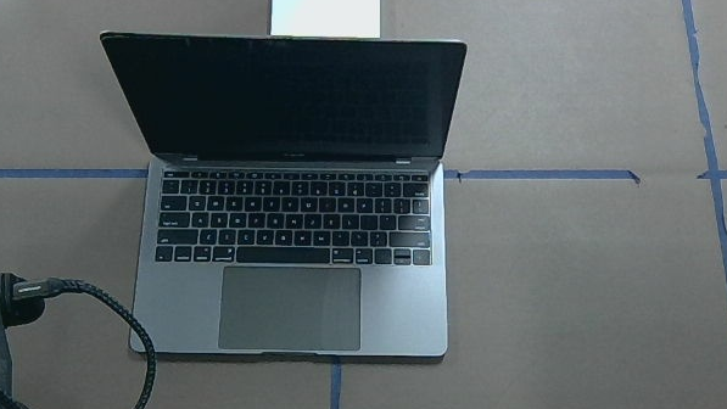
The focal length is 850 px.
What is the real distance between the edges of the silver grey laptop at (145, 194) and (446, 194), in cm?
31.3
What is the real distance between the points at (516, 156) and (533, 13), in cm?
18.9
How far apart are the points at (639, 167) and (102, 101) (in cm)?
58.1
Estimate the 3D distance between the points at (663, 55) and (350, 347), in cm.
48.7
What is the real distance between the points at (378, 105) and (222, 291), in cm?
26.6
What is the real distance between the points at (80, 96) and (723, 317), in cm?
71.3
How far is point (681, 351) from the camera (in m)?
0.83
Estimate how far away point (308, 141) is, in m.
0.90
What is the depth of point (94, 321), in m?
0.83
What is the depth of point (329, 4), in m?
0.94
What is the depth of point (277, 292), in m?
0.84
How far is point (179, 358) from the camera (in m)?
0.83
